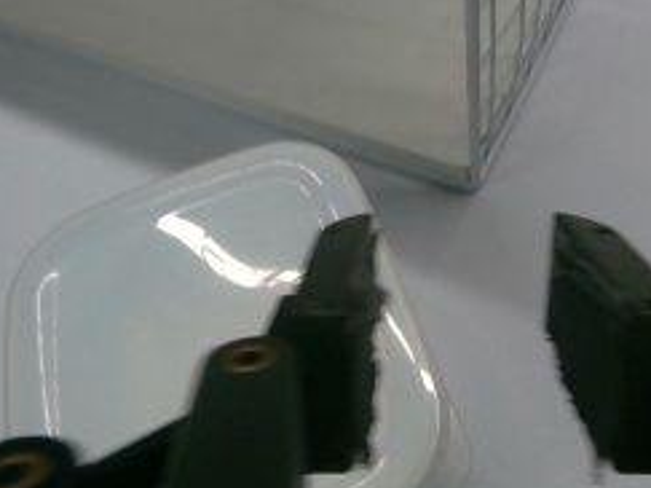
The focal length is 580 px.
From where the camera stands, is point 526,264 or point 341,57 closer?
point 526,264

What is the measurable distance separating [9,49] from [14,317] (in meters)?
0.184

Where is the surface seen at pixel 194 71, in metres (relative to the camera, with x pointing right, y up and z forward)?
(-0.064, 0.087, 0.304)

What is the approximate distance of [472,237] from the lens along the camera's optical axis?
24.1cm

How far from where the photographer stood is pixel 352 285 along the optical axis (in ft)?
0.273

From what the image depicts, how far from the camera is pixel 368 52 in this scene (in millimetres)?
284

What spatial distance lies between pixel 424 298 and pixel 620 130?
121 millimetres

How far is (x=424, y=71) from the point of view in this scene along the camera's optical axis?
0.886 feet

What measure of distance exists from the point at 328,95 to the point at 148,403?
153 millimetres

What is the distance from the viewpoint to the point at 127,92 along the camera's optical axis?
0.328 m

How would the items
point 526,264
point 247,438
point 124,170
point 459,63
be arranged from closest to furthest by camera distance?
point 247,438 < point 526,264 < point 459,63 < point 124,170

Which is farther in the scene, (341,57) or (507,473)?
(341,57)

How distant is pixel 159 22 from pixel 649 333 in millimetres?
318

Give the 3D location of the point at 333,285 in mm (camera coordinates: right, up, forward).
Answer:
(1, -6, 83)

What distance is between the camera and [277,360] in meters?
0.071

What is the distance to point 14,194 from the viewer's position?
31.0 centimetres

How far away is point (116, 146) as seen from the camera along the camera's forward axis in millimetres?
311

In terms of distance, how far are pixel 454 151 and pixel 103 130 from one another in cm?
18.5

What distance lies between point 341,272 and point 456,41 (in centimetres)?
22.2

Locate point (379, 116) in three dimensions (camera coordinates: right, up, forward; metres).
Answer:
(0.025, 0.058, 0.263)

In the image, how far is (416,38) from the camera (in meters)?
0.281

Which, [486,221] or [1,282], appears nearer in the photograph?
[486,221]

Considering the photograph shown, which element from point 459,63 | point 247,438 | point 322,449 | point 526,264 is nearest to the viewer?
point 247,438
